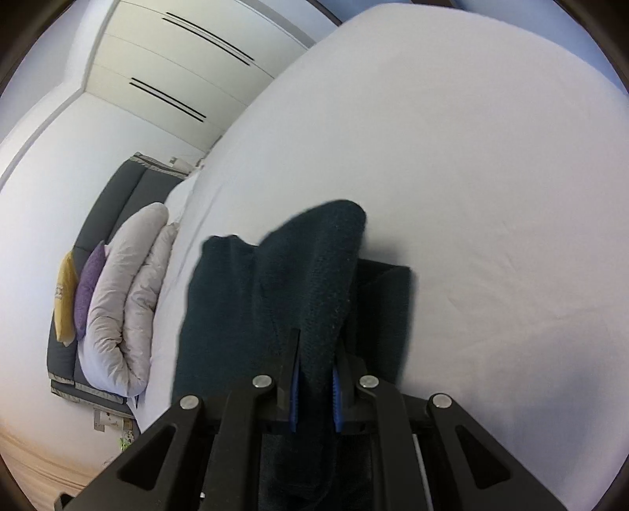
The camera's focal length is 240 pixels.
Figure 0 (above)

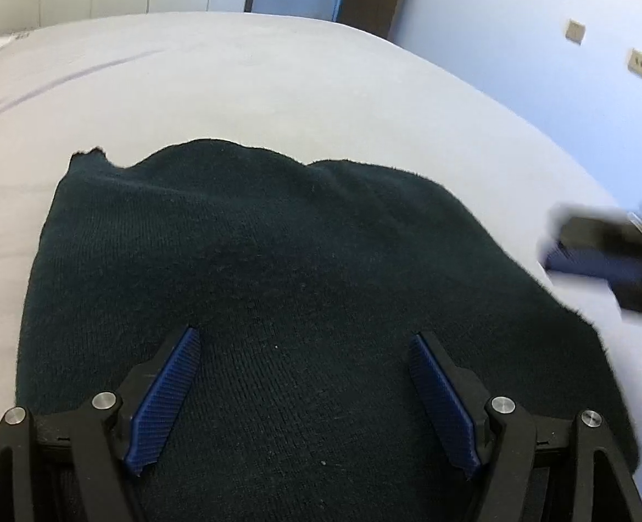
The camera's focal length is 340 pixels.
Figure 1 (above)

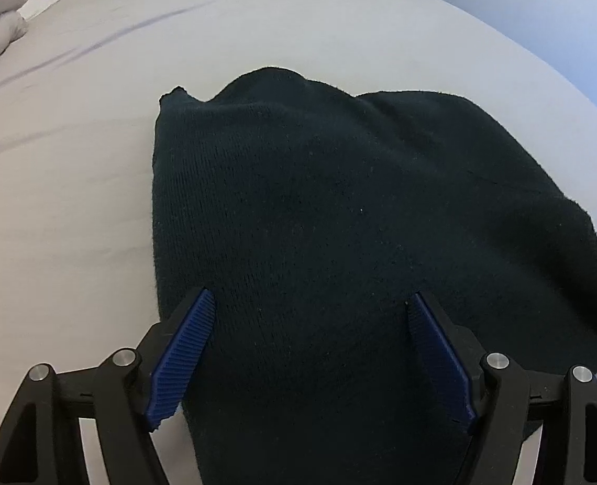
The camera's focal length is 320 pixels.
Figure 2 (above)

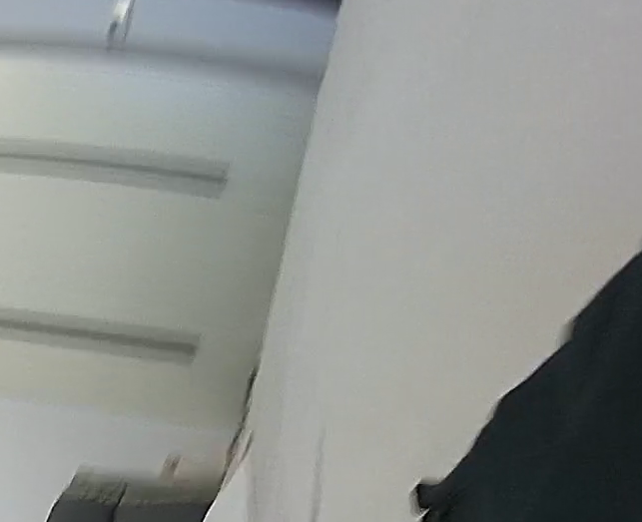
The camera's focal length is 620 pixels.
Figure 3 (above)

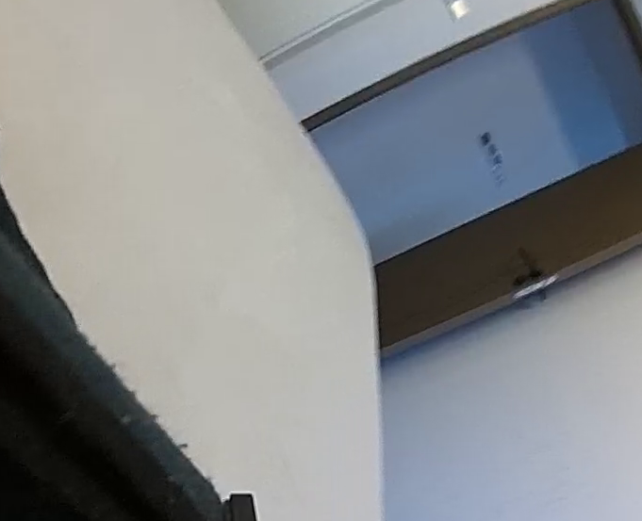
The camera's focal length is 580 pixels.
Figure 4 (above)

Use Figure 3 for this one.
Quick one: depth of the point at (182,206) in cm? 220.8 centimetres
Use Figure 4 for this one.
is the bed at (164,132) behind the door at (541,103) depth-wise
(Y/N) N
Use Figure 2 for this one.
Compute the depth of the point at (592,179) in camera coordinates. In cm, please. 22.7 centimetres
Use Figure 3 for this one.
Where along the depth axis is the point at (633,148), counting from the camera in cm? 20.4 centimetres
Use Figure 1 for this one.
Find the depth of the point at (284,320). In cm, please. 13.8 centimetres
